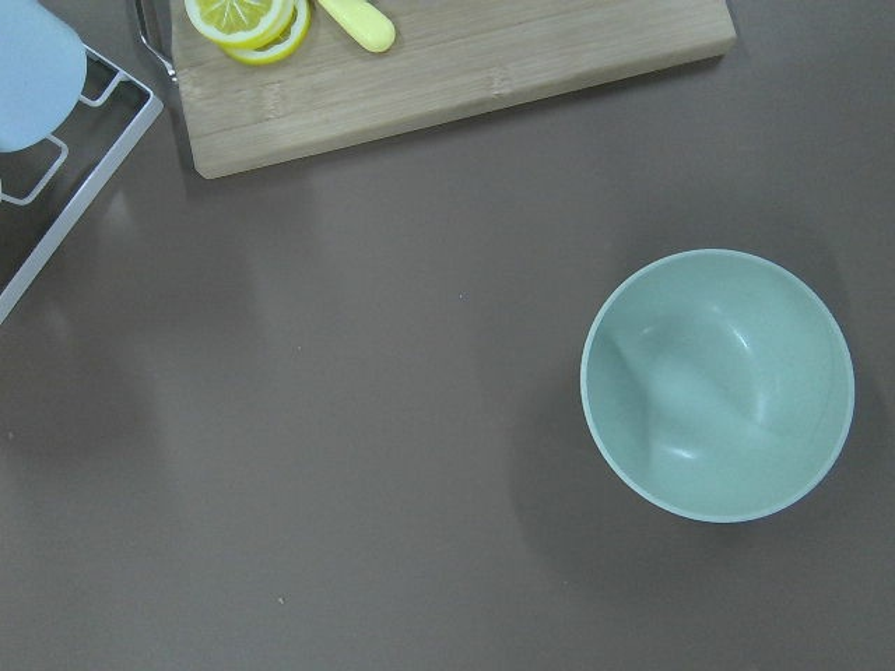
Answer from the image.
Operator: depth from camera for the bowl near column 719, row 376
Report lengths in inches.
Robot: 14.9
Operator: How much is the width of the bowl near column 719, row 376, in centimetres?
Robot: 13.5
